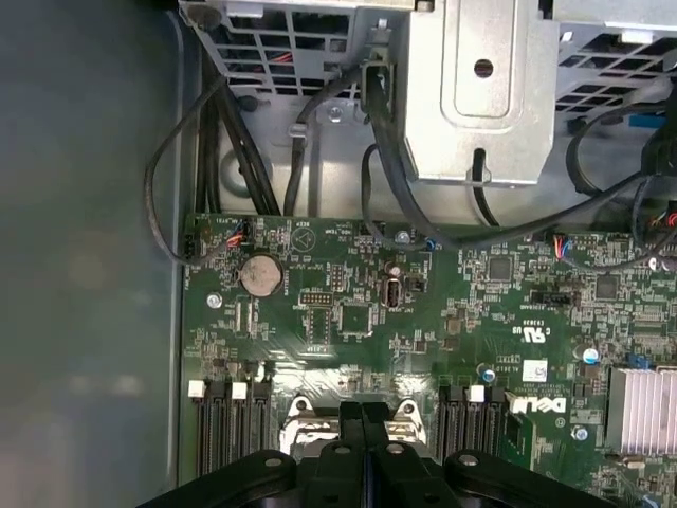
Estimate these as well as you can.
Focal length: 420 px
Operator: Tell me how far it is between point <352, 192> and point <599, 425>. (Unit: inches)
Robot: approximately 7.3 in
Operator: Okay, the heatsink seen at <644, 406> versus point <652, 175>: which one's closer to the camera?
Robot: point <652, 175>
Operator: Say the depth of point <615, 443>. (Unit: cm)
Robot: approximately 21.9 cm
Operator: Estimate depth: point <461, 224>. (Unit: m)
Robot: approximately 0.219 m
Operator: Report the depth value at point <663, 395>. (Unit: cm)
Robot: approximately 21.5 cm
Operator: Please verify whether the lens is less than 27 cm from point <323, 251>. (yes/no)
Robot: yes
